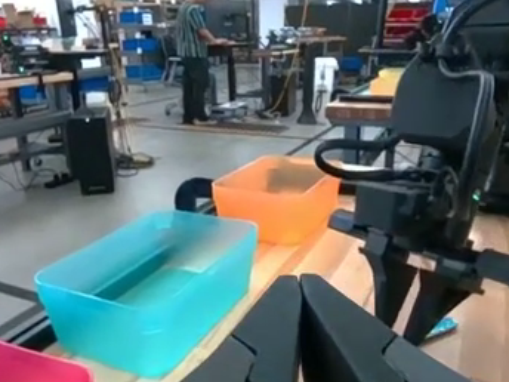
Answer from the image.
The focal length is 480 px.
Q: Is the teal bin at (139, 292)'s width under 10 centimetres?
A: No.
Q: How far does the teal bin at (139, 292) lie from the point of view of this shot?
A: Close to 48.4 centimetres.
